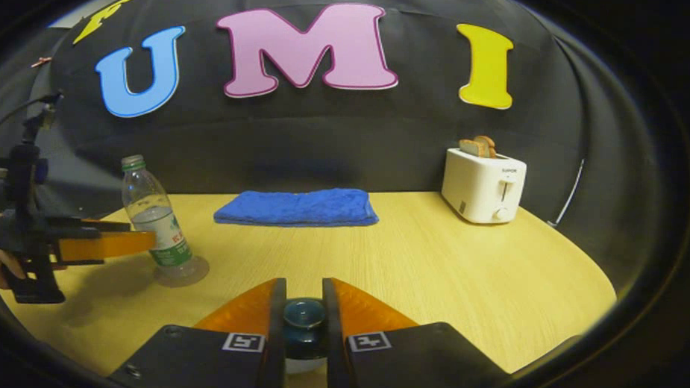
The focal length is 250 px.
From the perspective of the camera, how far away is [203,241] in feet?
1.316

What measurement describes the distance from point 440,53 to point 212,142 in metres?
0.640

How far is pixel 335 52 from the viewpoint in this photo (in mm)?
454

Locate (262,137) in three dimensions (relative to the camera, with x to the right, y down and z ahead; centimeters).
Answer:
(-20.1, -16.2, 55.4)

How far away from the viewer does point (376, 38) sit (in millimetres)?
437

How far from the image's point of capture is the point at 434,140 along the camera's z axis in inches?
22.91

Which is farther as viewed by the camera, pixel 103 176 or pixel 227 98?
pixel 103 176

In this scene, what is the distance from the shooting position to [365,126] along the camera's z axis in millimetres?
557

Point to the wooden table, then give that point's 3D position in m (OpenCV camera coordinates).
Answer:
(421,271), at (0.124, 0.134, 0.343)

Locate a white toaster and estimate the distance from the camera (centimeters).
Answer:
(483, 186), 43.0 centimeters

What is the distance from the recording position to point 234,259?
36.1 cm

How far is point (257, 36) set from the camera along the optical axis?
0.414 metres

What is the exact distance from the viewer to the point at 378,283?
321 millimetres

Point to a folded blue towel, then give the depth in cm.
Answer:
(296, 209), 53.1 cm

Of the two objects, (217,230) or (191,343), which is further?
(217,230)

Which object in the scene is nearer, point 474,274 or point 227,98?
point 474,274

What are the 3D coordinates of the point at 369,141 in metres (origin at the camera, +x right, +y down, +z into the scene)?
(0.064, -0.147, 0.579)

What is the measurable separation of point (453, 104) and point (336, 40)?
0.331 m

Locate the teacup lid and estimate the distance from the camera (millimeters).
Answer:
(304, 316), 102 millimeters

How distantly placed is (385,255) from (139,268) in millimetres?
443

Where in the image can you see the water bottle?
(153,216)

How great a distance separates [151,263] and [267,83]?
1.648 ft
